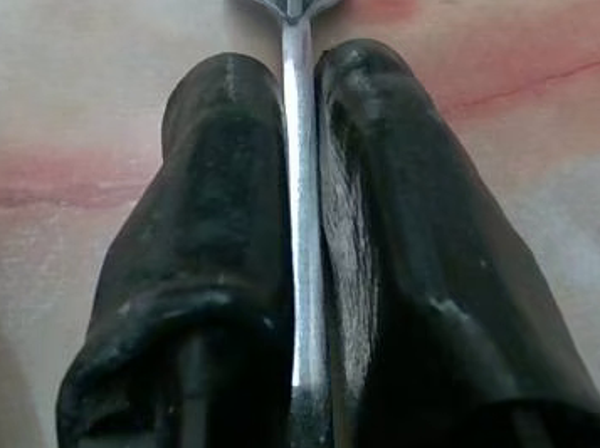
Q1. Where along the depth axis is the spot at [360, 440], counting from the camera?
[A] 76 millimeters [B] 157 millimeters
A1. [A] 76 millimeters

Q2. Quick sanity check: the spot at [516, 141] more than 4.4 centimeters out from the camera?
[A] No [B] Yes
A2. [B] Yes

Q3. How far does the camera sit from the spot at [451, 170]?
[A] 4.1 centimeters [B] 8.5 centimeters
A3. [B] 8.5 centimeters

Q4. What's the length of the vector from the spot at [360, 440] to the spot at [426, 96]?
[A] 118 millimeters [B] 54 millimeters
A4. [B] 54 millimeters

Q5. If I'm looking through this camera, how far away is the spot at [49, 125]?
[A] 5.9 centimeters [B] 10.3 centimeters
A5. [B] 10.3 centimeters

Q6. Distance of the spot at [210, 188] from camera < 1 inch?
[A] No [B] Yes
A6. [A] No

